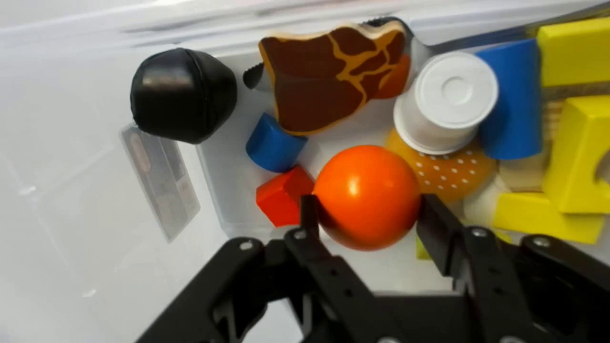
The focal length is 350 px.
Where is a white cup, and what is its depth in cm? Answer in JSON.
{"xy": [455, 90], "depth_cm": 16.4}
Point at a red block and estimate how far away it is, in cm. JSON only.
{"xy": [281, 197], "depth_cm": 23.4}
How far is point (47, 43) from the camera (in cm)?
25.0
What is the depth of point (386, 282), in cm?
30.1
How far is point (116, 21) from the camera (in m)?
0.234
